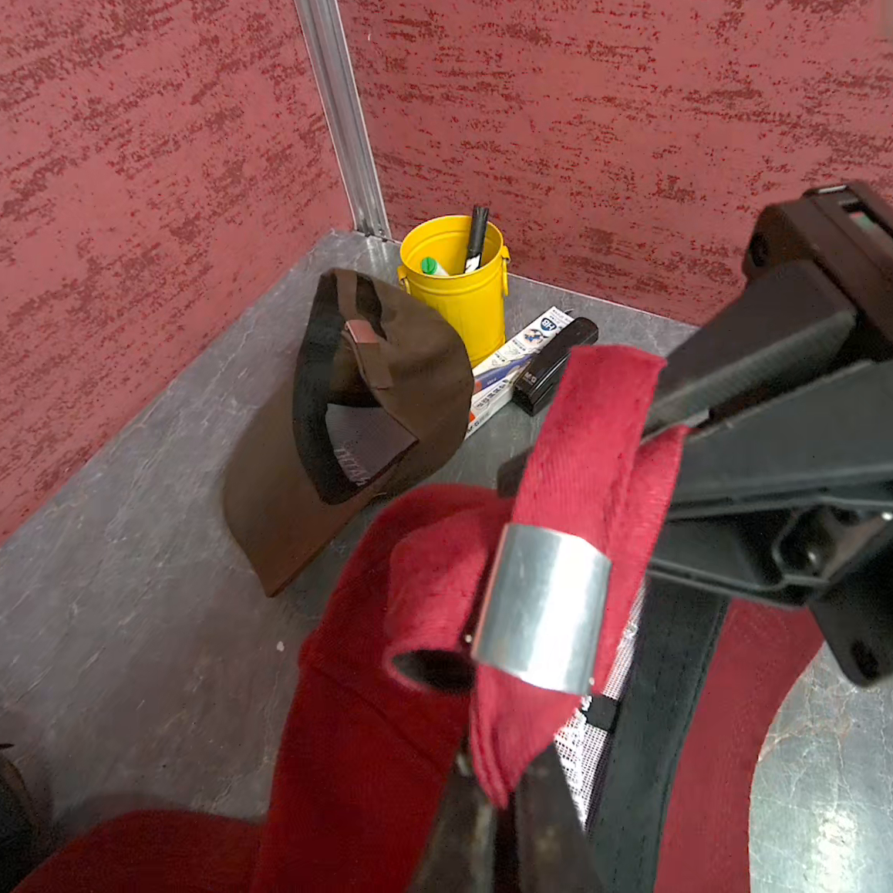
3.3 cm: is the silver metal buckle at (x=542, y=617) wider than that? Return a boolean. false
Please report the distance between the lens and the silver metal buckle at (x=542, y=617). 7.6 cm from the camera.
